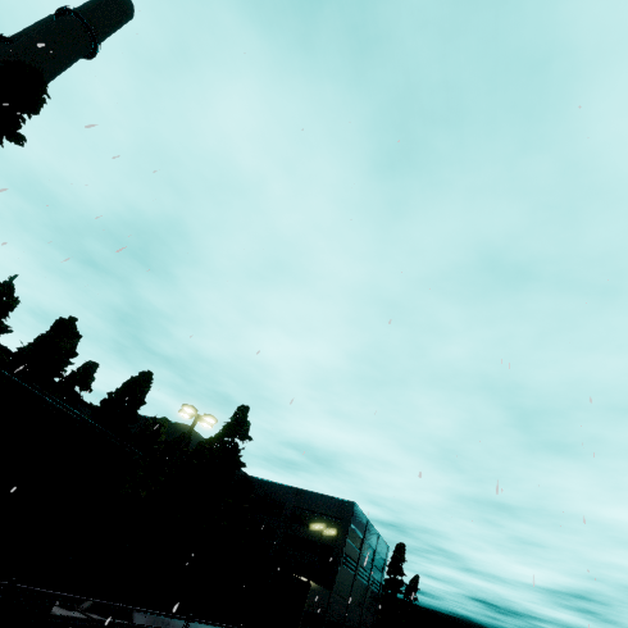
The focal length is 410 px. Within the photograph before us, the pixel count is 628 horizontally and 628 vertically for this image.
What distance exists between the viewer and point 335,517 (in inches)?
1952

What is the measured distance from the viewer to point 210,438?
32.0 metres

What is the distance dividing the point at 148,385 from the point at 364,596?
44943 millimetres

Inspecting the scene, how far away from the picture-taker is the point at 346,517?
4896cm

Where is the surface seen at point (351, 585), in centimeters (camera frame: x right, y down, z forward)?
(487, 3518, 5078)

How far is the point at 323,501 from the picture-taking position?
168 ft

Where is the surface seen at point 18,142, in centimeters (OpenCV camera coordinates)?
(-1251, -714, 1789)

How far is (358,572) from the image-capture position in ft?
171

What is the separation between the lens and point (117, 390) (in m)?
35.0

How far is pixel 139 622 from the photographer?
399 inches

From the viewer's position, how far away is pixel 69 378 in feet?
147

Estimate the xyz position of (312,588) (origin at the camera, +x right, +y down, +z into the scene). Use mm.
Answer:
(-197, 27936, 39757)

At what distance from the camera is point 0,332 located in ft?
118
